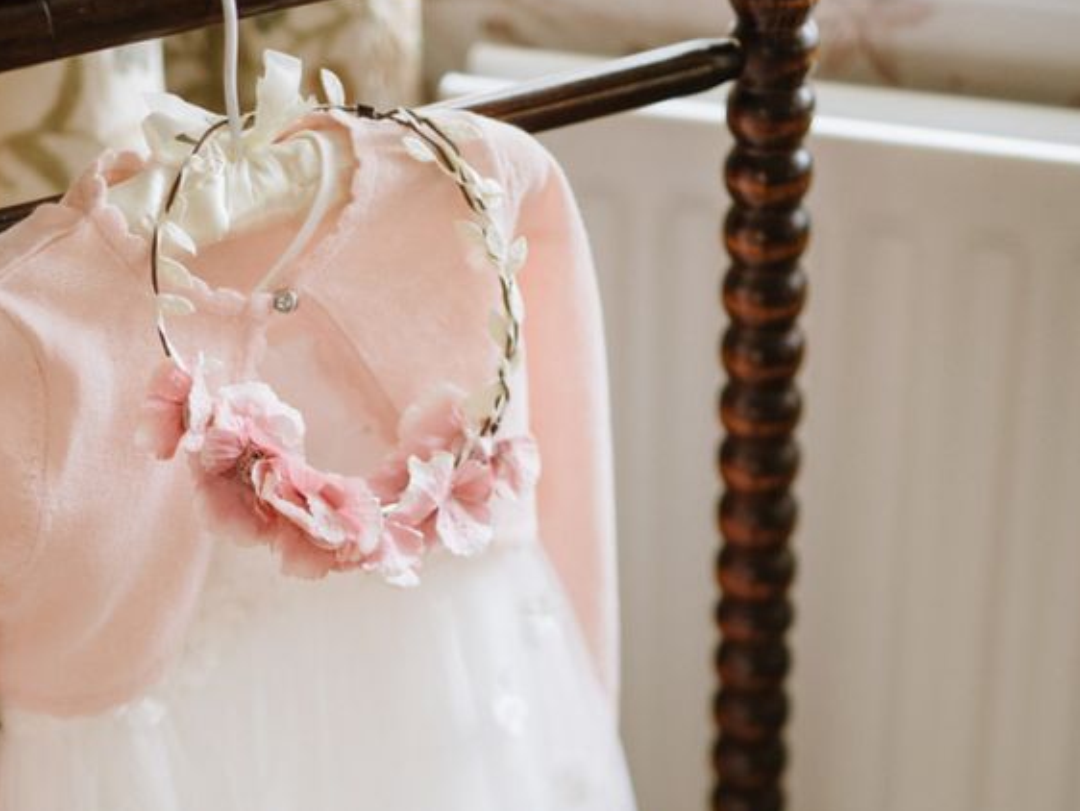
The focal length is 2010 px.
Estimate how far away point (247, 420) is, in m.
0.911
